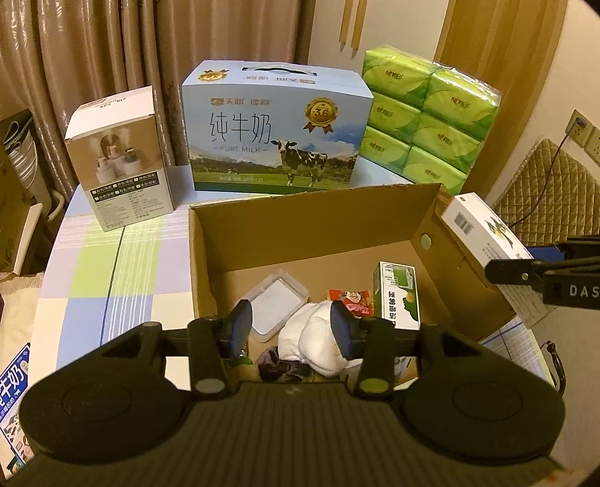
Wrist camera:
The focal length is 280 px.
[request] what's the real distance the spot at column 325, row 131 to the spot at column 154, row 422
Measure in inches.
[reply] 16.0 inches
[request] Which lies at a shorter distance from the camera: the spot at column 154, row 422 or the spot at column 325, row 131?
[reply] The spot at column 154, row 422
[request] Give me the depth of the spot at column 468, row 280. Measure in inches.
[reply] 12.6 inches
[request] Which of the spot at column 126, row 312 and the spot at column 110, row 233 is at the greater distance from the camera?
[reply] The spot at column 110, row 233
[request] How far is the spot at column 294, row 178 from me, looking through this camera? Measure in inches.
[reply] 18.1 inches
[request] Depth reading at the spot at column 379, row 104? Measure in inches.
[reply] 19.2 inches
